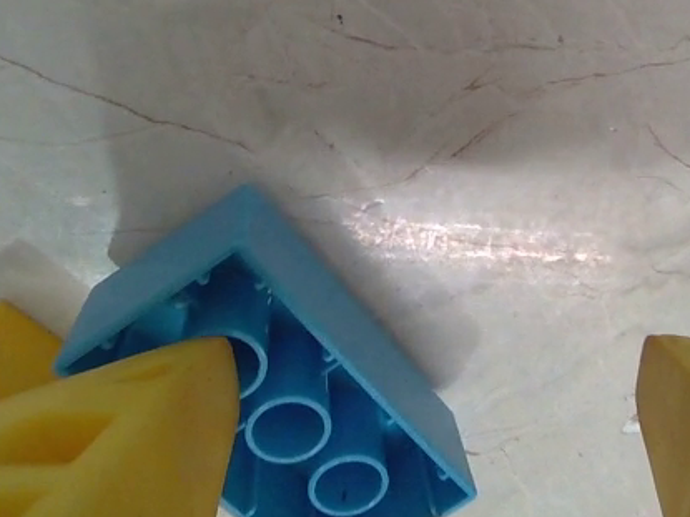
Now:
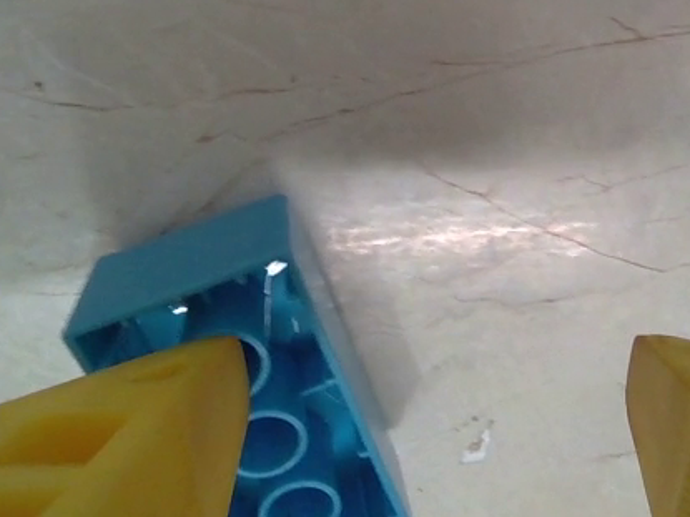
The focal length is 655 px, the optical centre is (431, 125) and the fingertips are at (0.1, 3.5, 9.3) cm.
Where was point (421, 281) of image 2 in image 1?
[627, 248]
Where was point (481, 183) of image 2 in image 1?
out of view
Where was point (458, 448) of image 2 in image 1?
[622, 416]
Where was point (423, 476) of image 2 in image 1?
[586, 441]
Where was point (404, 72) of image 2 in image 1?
[657, 44]
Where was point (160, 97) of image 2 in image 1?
[442, 42]
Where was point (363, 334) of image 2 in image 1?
[564, 294]
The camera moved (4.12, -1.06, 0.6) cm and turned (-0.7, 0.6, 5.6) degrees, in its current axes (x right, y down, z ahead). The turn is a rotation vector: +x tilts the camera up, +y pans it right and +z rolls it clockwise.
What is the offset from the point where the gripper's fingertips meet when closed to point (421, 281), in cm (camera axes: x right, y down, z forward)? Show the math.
Match in image 1: (627, 248)
Lens distortion: small
With the camera's turn undone = (627, 248) rotated by (0.7, -0.6, -5.6) degrees = (630, 220)
Shift in x = 630 - 421 = 209 px
Pixels from centre = 630 - 431 = 199 px
Depth = (focal length × move right - pixels from centre × move ahead) / shift = (655 × 4.12 - 199 × 0.6) / 209 = (2698.6 - 119.4) / 209 = 2579.2 / 209 = 12.3 cm
Right of the camera = (x - centre x) × depth / focal length = (421 - 431) × 12.3 / 655 = -0.2 cm
Down from the camera = (y - centre y) × depth / focal length = (281 - 125) × 12.3 / 655 = 2.9 cm
Offset = (right, down, depth) - fingertips = (-0.2, 2.9, 12.3) - (0.1, 3.5, 9.3) = (-0.3, -0.6, 3.0) cm
Between the fingers? no
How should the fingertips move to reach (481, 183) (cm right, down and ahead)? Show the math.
Match in image 1: out of view, so can't triangulate
Depth by eye ≈ 11.9 cm
Right of the camera = (x - centre x) × depth / focal length = (481 - 431) × 11.9 / 655 = 0.9 cm
Down from the camera = (y - centre y) × depth / focal length = (183 - 125) × 11.9 / 655 = 1.1 cm
Offset = (right, down, depth) - fingertips = (0.9, 1.1, 11.9) - (0.1, 3.5, 9.3) = (0.8, -2.4, 2.6) cm
Between the fingers? no
